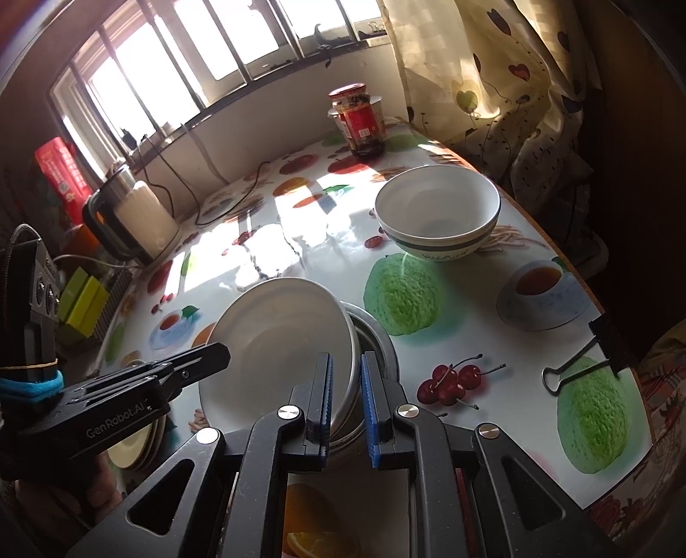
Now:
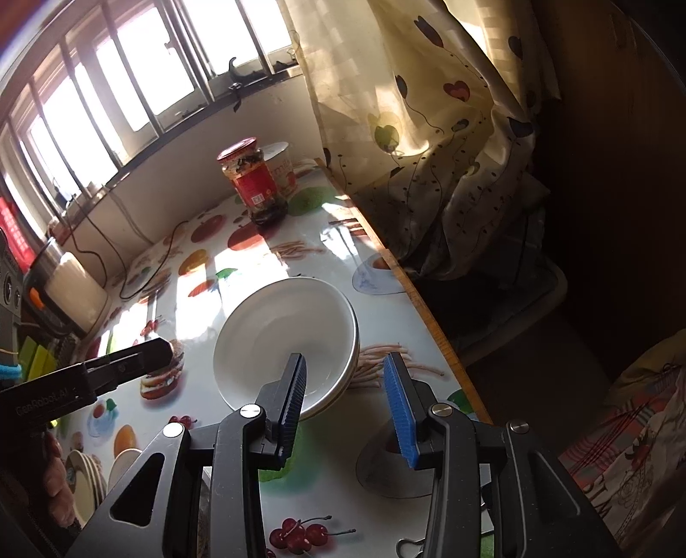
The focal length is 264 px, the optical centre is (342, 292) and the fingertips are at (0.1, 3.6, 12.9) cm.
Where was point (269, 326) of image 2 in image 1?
[416, 199]
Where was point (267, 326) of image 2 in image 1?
[415, 199]
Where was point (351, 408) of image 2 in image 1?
[481, 266]
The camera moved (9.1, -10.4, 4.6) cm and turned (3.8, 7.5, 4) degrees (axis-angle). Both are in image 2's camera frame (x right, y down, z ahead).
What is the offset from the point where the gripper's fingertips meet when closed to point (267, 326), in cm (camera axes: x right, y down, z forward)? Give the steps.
Same point in image 1: (415, 199)
Lens distortion: too large to triangulate
Depth: about 20.4 cm
Right of the camera: about -6.0 cm
Down from the camera: about 2.8 cm
Offset = (right, down, depth) - fingertips = (-6.0, 2.8, 20.4) - (0.1, 3.6, 12.9) = (-6.1, -0.8, 7.5) cm
If I closed now, would that point be between the fingertips? no
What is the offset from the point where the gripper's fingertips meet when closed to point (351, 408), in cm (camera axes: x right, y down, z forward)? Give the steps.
Same point in image 1: (481, 266)
Lens distortion: too large to triangulate
Depth: about 18.5 cm
Right of the camera: about 0.7 cm
Down from the camera: about 8.7 cm
Offset = (right, down, depth) - fingertips = (0.7, 8.7, 18.5) - (0.1, 3.6, 12.9) = (0.6, 5.1, 5.6) cm
If I closed now, would that point be between the fingertips? no
